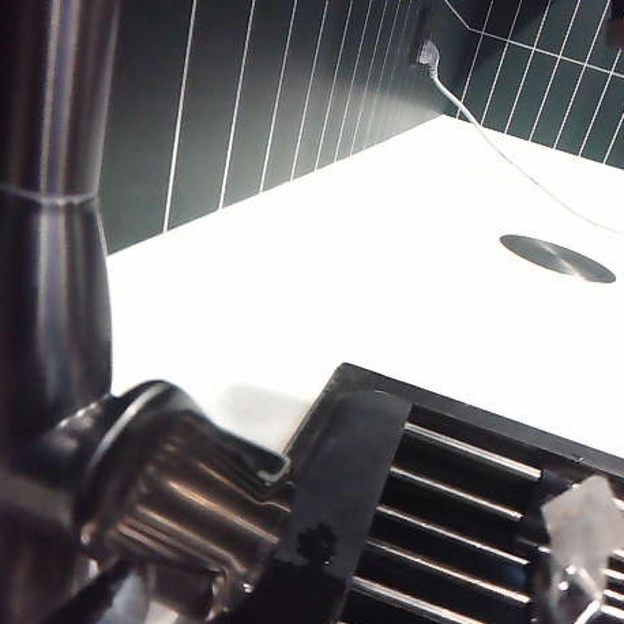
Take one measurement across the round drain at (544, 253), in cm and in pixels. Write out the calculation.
True size ≈ 16.3 cm
Endpoints: (500, 239), (615, 277)
Apparent size = √((615 − 500)² + (277 − 239)²) = 121 px
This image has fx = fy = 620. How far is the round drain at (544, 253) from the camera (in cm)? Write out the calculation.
Depth = focal length × true size ÷ apparent size = 620 × 16.3 ÷ 121 = 83.5 cm
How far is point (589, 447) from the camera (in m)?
0.39
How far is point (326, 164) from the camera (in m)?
0.69
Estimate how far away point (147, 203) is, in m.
0.34
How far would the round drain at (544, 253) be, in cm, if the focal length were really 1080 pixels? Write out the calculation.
Depth = focal length × true size ÷ apparent size = 1080 × 16.3 ÷ 121 = 145.5 cm
